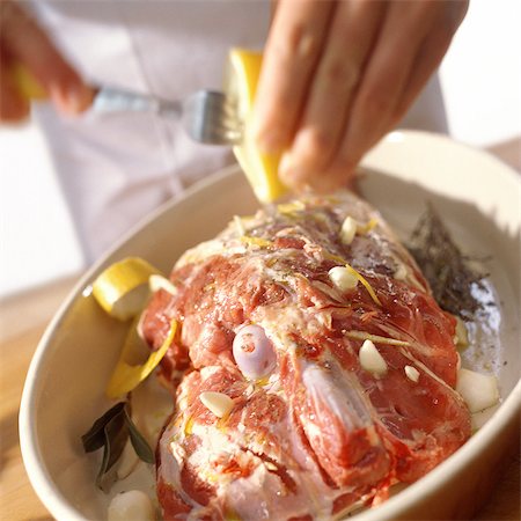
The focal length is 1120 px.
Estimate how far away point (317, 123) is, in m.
0.509
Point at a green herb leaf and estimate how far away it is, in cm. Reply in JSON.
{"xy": [115, 441], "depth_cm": 51.7}
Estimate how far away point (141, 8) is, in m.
0.703
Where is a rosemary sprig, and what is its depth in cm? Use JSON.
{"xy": [445, 265], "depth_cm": 57.7}
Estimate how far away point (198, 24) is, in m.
0.708
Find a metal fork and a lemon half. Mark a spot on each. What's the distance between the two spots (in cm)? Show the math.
Metal fork: at (189, 111), depth ≈ 58.7 cm
Lemon half: at (248, 146), depth ≈ 57.3 cm
Gap in the image plane ≈ 3.7 cm
Depth gap = 58.7 − 57.3 = 1.4 cm
Total distance = √(gap in the image plane² + depth gap²) = √(3.7² + 1.4²) = 4.0 cm
